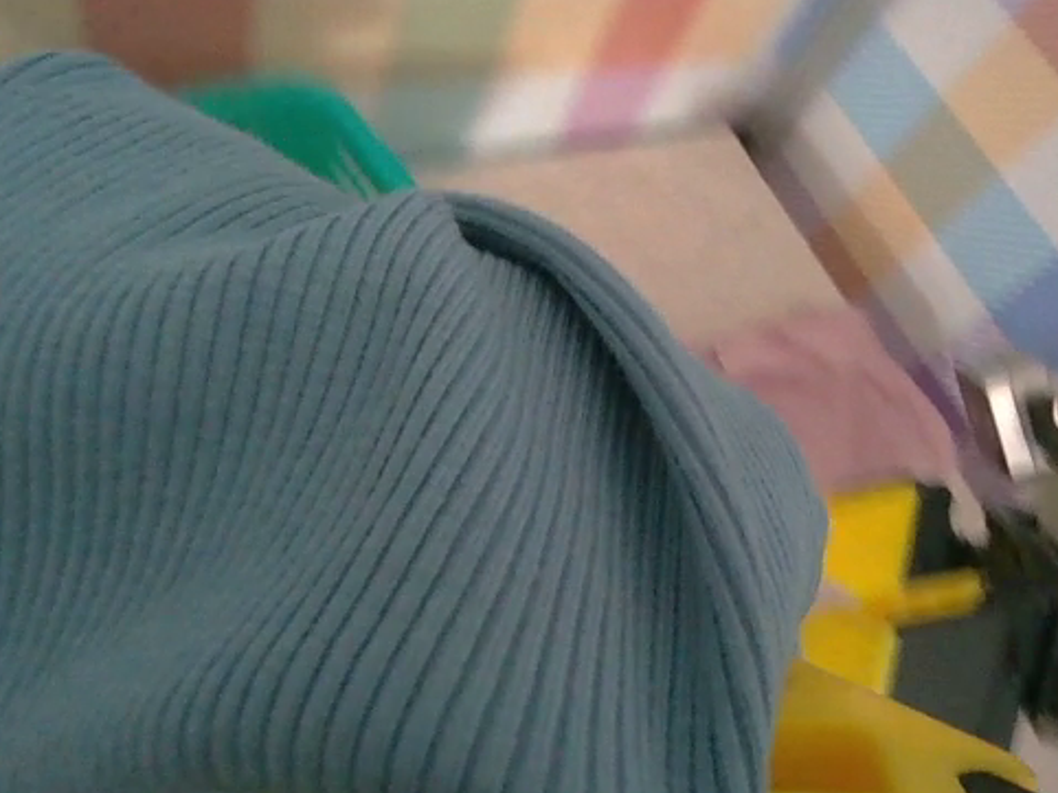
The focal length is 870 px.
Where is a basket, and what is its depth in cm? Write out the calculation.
Location: (301, 119)
Opposite edges: (233, 82), (411, 180)
Size in the image = √((411 - 233)² + (180 - 82)²) = 203 px
Actual size ≈ 11.9 cm
Distance = focal length · actual size / size in the image = 870 · 11.9 / 203 = 51.0 cm
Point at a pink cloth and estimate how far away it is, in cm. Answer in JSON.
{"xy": [861, 422], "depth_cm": 71.4}
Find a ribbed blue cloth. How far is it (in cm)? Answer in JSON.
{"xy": [385, 657], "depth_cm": 5.6}
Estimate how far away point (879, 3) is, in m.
0.771
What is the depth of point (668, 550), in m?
0.065
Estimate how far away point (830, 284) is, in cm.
82.2
